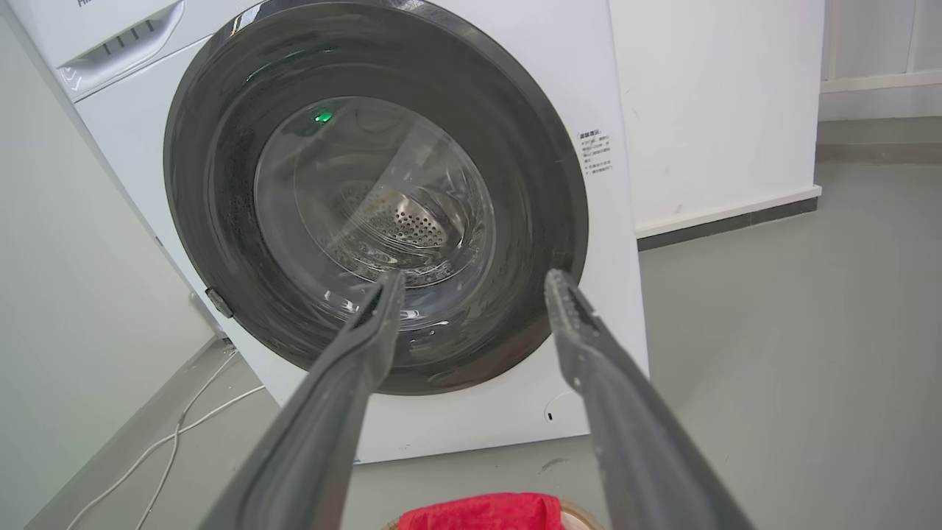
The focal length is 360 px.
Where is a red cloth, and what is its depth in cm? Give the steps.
Pixel: (498, 510)
Opposite edges: (411, 511), (560, 511)
Size in pixels = 560 - 411 = 149 px
Real size ≈ 18.8 cm
Distance = focal length * real size / size in pixels = 360 * 18.8 / 149 = 45.4 cm
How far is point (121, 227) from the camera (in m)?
1.075
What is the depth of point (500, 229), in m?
0.420
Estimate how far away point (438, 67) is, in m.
0.325
